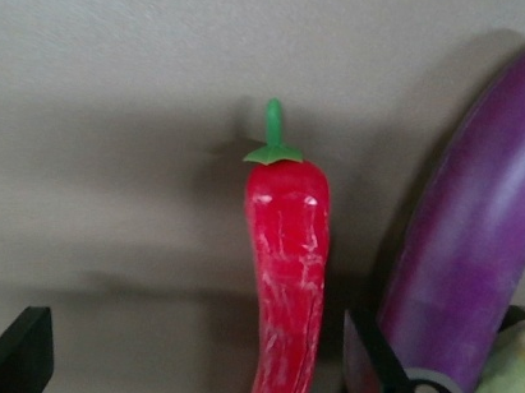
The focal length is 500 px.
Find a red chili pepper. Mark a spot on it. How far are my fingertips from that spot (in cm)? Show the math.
Where the fingertips would meet: pixel (200, 320), depth ≈ 16.4 cm
Red chili pepper: pixel (286, 304), depth ≈ 17.1 cm
Forward = object depth − fingertip depth = 17.1 − 16.4 = 0.7 cm
Right of the fingertips ≈ 3.0 cm
Down from the fingertips ≈ -0.3 cm
Straight-line distance = √(forward² + right² + down²) = √(0.7² + 3.0² + (-0.3)²) = 3.1 cm
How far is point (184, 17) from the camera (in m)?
0.17
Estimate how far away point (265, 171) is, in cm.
16.9
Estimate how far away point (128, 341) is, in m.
0.19
